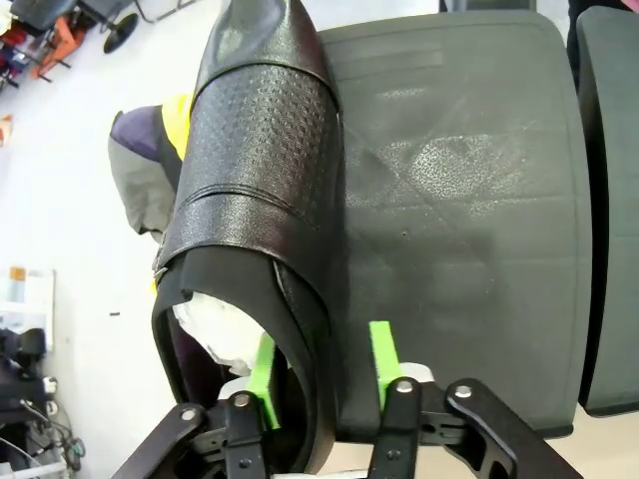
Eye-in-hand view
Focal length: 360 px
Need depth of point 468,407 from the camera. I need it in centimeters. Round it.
9cm
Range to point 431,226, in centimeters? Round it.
19cm
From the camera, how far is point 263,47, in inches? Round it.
6in
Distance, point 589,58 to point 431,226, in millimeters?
143mm
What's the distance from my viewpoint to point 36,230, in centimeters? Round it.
191cm
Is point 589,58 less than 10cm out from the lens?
No
